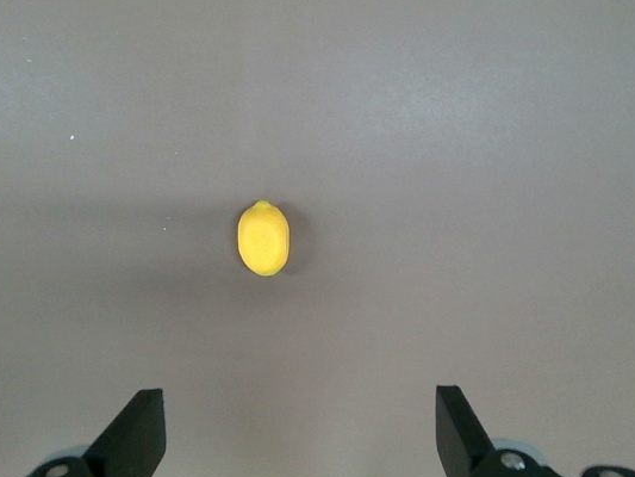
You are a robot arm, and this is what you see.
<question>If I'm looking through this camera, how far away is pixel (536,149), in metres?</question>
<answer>0.550m</answer>
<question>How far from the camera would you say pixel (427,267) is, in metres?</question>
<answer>0.587m</answer>
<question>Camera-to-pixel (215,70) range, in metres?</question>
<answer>0.554m</answer>
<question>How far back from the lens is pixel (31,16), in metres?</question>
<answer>0.553m</answer>
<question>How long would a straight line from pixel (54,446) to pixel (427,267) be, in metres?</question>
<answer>0.581m</answer>
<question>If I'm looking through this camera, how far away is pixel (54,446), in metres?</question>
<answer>0.667m</answer>
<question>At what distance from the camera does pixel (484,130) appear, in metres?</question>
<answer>0.549m</answer>
